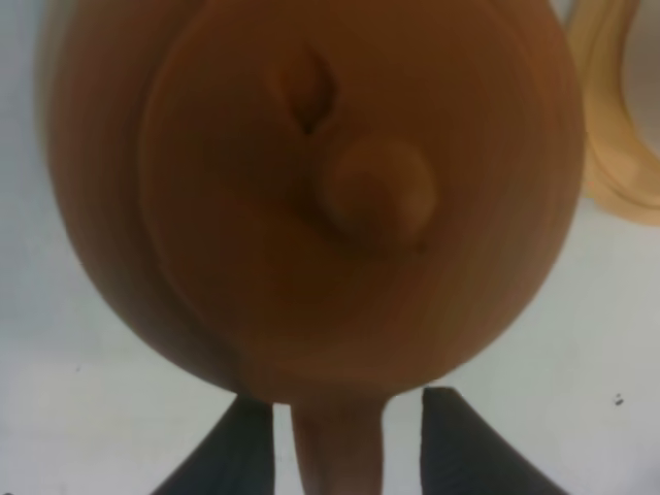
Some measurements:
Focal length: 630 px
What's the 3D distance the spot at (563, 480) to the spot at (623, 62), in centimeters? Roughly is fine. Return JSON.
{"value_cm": 14}
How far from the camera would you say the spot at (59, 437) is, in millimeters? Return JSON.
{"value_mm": 184}
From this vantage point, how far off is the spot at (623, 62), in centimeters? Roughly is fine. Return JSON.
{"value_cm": 16}
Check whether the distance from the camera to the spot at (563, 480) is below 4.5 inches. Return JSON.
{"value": false}
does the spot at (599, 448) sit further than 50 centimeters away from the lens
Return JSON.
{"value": false}
